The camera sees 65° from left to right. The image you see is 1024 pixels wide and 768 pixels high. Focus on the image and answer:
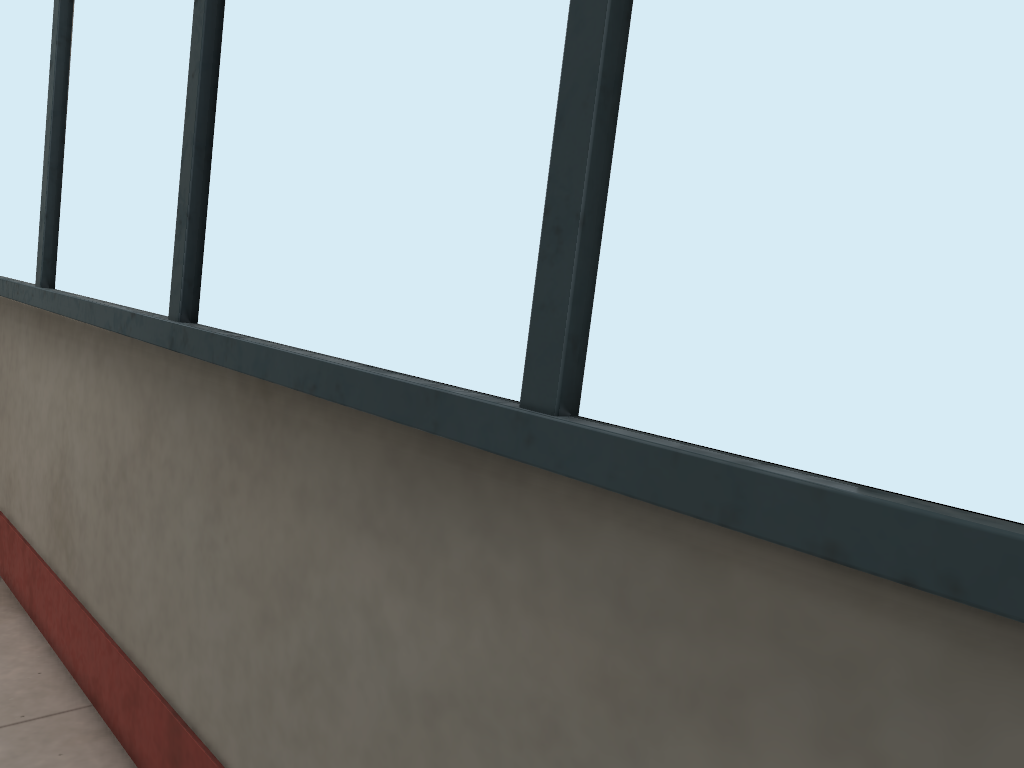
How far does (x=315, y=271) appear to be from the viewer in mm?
877

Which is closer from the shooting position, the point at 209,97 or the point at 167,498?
the point at 209,97

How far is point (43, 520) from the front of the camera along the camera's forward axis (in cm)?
166.1

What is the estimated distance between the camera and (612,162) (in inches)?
22.87

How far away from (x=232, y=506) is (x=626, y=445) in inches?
26.92

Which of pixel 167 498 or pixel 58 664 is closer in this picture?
pixel 167 498

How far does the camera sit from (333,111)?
0.86 m

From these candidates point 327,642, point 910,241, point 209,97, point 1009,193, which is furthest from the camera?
point 209,97

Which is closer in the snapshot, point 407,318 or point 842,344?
point 842,344

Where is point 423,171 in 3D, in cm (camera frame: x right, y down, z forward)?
(-8.2, -19.8, 74.2)

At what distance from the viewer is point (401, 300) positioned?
762mm

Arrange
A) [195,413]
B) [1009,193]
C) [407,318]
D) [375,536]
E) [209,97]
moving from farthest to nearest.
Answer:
[195,413], [209,97], [375,536], [407,318], [1009,193]

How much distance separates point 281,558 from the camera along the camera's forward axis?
0.94 metres

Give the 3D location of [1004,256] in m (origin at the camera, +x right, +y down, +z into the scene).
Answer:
(0.247, -0.064, 0.400)

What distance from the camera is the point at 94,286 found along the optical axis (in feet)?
4.66

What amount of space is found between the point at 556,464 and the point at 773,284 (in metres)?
0.19

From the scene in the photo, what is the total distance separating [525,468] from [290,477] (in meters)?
0.39

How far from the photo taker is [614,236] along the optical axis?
1.897 feet

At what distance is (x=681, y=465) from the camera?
49.4cm

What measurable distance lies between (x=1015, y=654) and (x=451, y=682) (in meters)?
0.46

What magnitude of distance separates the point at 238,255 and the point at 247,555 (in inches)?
14.94

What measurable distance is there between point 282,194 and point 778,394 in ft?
2.18

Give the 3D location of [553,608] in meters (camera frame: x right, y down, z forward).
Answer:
(0.033, 0.177, 0.629)
